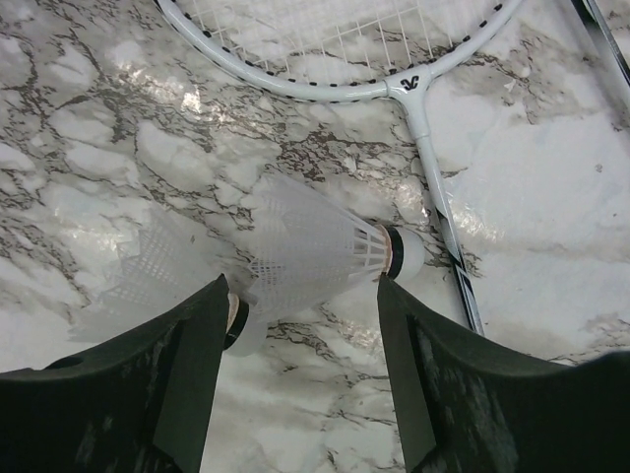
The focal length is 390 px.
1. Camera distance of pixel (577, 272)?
211 mm.
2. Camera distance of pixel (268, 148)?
184 mm.
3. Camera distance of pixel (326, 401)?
217 mm.
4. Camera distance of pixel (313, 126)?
183 mm.
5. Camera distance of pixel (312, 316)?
205 mm.
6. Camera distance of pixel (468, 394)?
60 mm.
